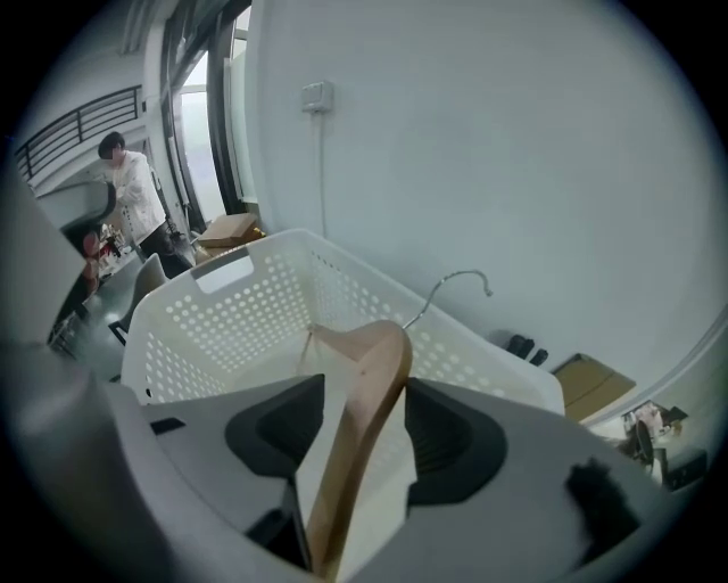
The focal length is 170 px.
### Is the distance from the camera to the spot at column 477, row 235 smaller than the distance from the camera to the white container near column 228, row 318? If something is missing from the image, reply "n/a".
nope

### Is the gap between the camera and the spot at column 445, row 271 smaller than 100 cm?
yep

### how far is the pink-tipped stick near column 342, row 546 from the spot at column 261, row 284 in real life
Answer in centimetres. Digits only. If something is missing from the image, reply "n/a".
n/a

